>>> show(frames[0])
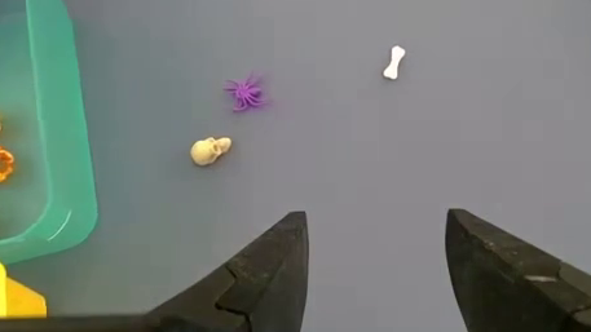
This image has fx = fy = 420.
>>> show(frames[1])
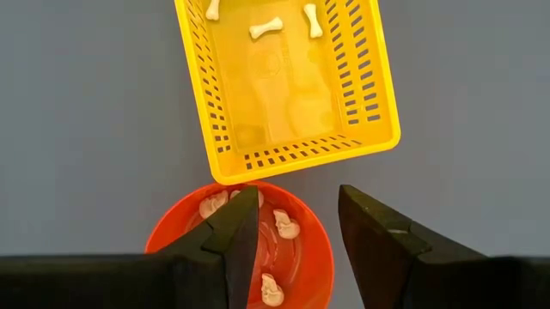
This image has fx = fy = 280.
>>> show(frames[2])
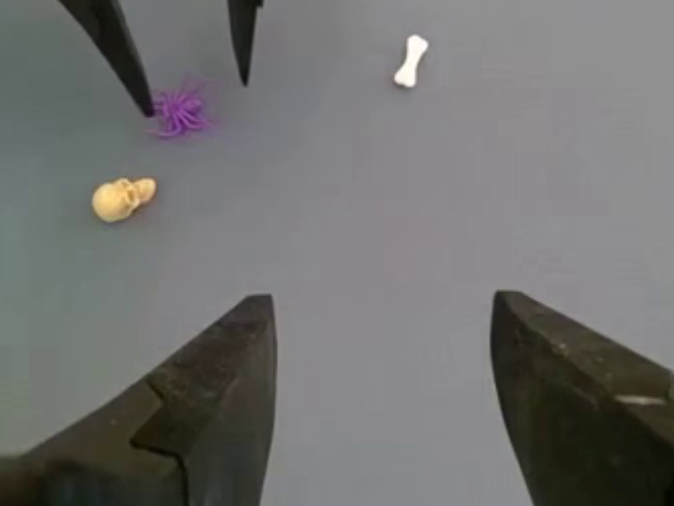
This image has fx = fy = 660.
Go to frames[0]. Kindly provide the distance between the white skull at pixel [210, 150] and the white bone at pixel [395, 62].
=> 13.9 centimetres
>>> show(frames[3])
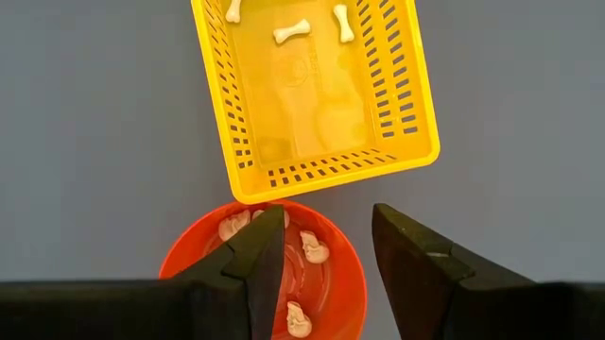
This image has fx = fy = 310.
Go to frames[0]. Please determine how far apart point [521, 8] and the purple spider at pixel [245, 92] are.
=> 22.3 centimetres
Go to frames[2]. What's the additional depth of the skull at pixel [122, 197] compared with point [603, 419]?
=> 18.0 centimetres
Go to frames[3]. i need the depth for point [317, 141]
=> 21.2 centimetres
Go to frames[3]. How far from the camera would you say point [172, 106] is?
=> 20.6 centimetres
